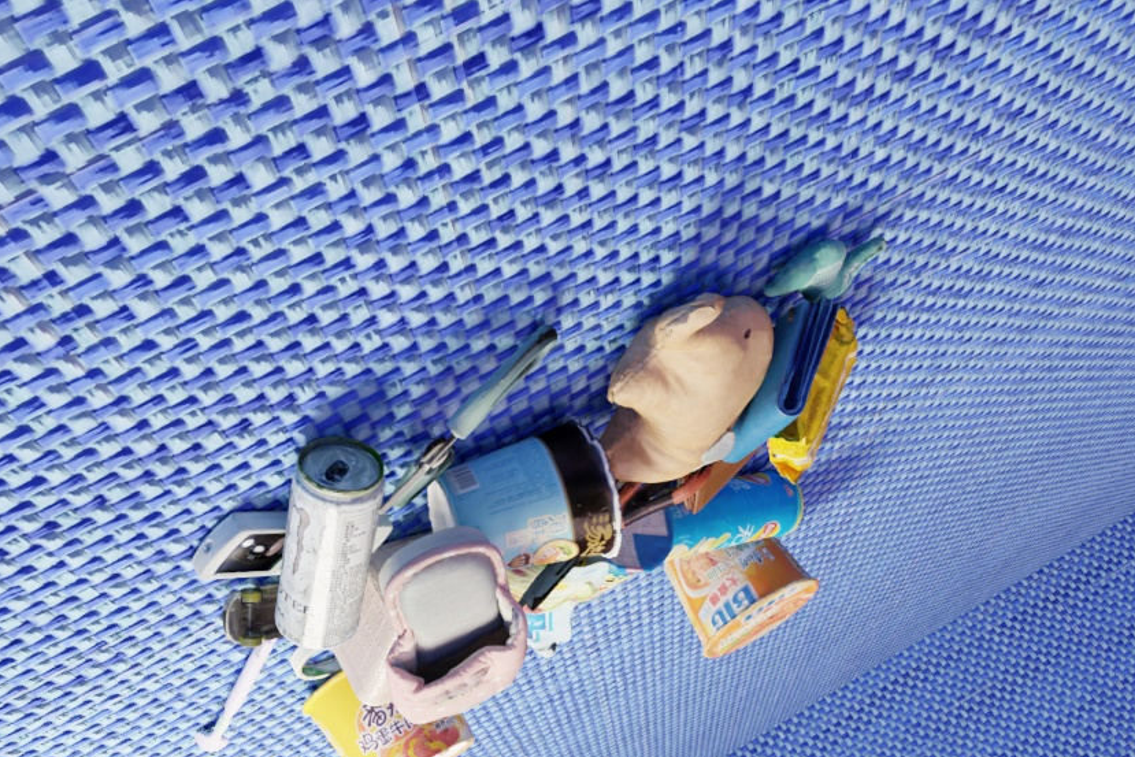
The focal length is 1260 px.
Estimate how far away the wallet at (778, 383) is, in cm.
97.5
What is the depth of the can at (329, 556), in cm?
82.6
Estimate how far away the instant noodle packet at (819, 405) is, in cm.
105.6
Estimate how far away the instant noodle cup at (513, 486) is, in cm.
92.9
